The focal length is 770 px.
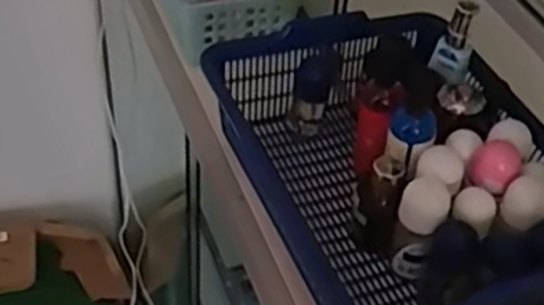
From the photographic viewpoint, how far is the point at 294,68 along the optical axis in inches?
29.30

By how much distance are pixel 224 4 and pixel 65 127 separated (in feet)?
2.438

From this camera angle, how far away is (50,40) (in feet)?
4.226

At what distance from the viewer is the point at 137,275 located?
153.9cm

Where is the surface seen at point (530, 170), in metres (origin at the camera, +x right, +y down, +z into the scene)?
(0.216, 0.015, 0.630)

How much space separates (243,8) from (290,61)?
0.320 ft

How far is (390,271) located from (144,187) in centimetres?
103.0

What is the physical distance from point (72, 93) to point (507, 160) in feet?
3.052

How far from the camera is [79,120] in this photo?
1.432 m

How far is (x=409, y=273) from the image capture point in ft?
2.117

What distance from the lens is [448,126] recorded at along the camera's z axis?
2.242 ft

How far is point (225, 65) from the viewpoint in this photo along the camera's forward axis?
2.343ft

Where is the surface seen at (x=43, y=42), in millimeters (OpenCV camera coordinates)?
(-368, -179, 1293)

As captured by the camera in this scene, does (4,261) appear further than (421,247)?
Yes

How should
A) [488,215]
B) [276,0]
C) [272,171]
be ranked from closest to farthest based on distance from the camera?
[488,215], [272,171], [276,0]

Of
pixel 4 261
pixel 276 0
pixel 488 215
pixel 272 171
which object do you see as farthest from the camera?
pixel 4 261

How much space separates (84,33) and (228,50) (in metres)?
0.622

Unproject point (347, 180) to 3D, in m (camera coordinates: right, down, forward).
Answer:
(0.073, 0.026, 0.735)

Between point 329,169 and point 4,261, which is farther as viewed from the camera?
point 4,261

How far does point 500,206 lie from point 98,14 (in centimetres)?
79.4

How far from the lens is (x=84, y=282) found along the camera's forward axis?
158.0 centimetres

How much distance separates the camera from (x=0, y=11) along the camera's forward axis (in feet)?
4.086

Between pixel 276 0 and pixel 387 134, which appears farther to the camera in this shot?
pixel 276 0
